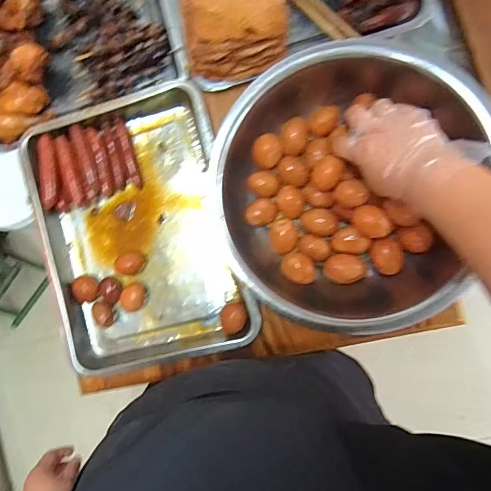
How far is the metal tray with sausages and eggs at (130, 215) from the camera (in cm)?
60.7
